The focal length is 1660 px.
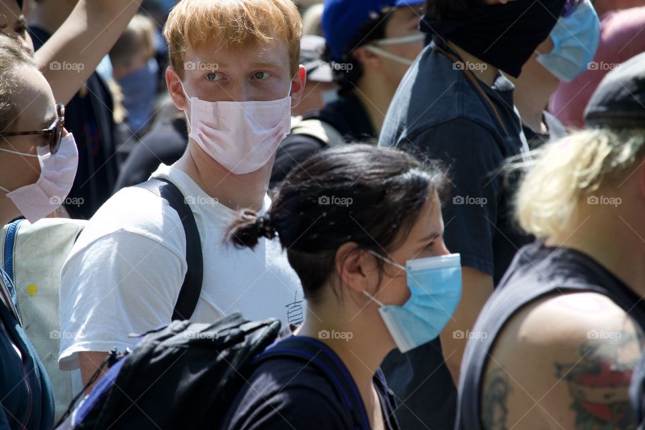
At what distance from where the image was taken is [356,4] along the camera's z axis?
8.41 metres

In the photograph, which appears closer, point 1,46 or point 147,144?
point 1,46

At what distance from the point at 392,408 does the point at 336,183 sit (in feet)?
2.45

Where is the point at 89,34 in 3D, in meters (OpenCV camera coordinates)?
(-0.95, -0.74, 6.79)

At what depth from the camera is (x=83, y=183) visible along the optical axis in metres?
9.27

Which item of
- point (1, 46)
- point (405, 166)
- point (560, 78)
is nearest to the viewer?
point (405, 166)

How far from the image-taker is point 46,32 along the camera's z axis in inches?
363

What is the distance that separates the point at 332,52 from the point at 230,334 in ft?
16.9

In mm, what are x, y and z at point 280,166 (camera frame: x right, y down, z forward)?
(-200, -231, 7871)

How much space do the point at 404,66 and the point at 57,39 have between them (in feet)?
8.03

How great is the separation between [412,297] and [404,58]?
4450mm

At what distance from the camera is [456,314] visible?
5.47 metres

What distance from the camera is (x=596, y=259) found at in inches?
143

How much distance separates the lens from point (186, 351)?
375 cm

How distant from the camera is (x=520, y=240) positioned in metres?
5.77

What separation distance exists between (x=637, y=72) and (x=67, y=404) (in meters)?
2.68

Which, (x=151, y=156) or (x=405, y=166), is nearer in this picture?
(x=405, y=166)

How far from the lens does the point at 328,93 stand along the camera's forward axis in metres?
10.8

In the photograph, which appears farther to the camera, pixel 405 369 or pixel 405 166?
pixel 405 369

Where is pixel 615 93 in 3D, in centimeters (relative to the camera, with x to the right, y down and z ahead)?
(66, -27, 375)

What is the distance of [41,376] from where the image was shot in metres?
5.07

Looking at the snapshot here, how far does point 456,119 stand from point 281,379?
2174 millimetres

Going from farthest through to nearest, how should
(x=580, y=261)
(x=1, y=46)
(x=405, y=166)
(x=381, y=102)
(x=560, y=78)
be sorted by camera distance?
1. (x=381, y=102)
2. (x=560, y=78)
3. (x=1, y=46)
4. (x=405, y=166)
5. (x=580, y=261)
